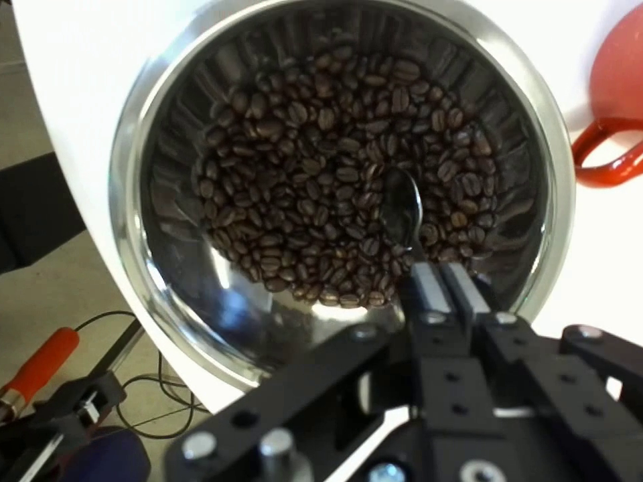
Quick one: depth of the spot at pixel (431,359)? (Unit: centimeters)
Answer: Approximately 10.3 centimeters
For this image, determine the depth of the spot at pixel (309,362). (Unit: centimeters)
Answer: Approximately 10.8 centimeters
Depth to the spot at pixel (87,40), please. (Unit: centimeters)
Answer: Approximately 27.8 centimeters
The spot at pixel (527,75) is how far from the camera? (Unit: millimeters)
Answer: Approximately 189 millimeters
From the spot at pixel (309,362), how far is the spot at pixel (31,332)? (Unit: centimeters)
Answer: Approximately 147.1 centimeters
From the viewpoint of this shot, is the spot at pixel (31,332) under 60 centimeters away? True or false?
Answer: False
